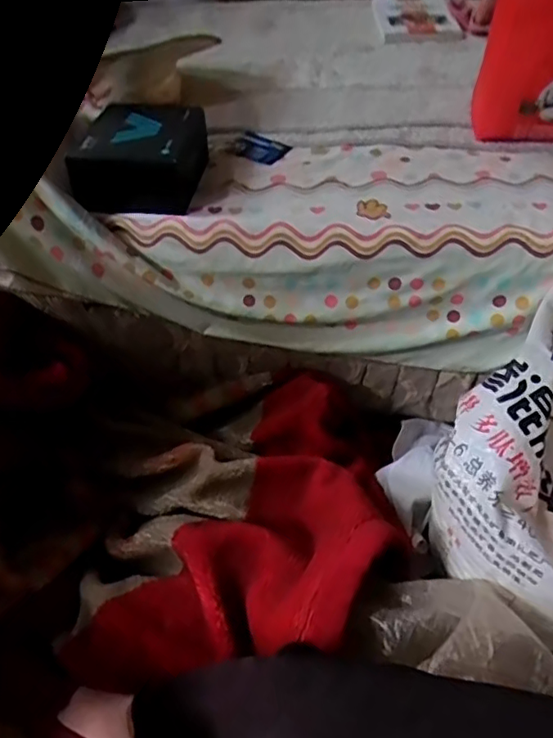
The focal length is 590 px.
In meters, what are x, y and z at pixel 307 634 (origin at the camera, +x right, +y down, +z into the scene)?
(0.031, 0.270, 0.597)

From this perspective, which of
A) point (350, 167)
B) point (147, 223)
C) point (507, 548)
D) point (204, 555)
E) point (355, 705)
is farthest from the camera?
point (350, 167)

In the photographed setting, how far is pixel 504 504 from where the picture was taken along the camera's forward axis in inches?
23.74

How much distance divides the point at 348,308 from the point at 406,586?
0.38m

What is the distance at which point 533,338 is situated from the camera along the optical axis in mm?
679

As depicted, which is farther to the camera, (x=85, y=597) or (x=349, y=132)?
(x=349, y=132)

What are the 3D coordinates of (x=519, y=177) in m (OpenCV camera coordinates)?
(0.358, -0.281, 0.865)

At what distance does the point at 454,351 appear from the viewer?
2.844ft

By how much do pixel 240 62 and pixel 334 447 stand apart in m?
0.90

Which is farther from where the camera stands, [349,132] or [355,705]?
[349,132]

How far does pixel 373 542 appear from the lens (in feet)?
2.02

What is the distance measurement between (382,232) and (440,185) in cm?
14.8

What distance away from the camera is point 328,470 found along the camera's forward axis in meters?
0.78

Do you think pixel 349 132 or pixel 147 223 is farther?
pixel 349 132

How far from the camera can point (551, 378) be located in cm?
63.8

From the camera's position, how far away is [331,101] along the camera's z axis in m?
1.08

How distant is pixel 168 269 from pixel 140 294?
0.177ft

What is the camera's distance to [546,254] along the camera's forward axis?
2.528 ft

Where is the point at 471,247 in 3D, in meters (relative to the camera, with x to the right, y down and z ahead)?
(0.261, -0.162, 0.784)

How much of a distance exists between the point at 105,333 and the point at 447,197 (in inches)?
22.02

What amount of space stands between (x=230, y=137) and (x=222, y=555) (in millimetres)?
672

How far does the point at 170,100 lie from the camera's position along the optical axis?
101.7 cm

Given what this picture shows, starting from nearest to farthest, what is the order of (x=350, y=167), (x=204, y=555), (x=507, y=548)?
1. (x=507, y=548)
2. (x=204, y=555)
3. (x=350, y=167)
